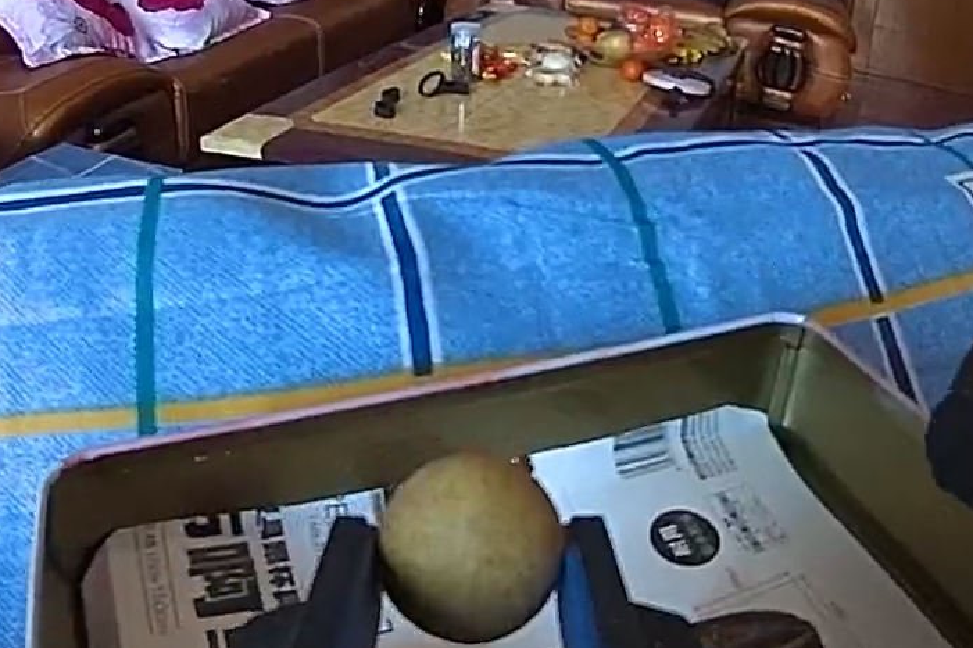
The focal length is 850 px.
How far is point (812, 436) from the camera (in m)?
0.236
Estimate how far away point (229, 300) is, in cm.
24.1
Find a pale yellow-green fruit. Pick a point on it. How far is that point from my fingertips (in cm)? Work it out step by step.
Where the fingertips would meet: at (464, 550), depth ~ 13.1 cm
Pale yellow-green fruit: at (472, 529), depth ~ 10.7 cm
Forward = object depth - fingertip depth = 10.7 - 13.1 = -2.4 cm
Right of the fingertips ~ 0.1 cm
Down from the fingertips ~ -0.9 cm
Total distance = sqrt(forward**2 + right**2 + down**2) = sqrt((-2.4)**2 + 0.1**2 + (-0.9)**2) = 2.6 cm
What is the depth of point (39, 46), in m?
1.831
